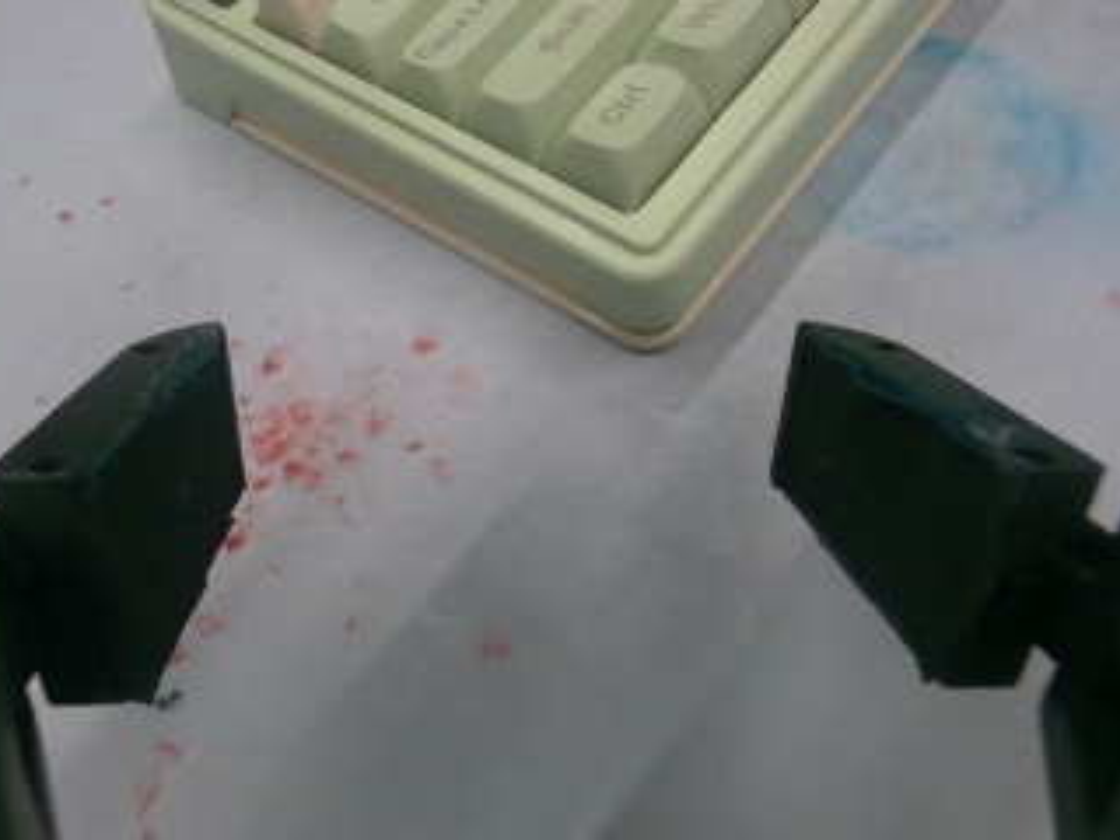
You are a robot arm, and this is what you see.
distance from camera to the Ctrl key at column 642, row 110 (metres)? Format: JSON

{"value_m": 0.118}

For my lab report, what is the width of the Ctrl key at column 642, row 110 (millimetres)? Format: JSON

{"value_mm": 22}

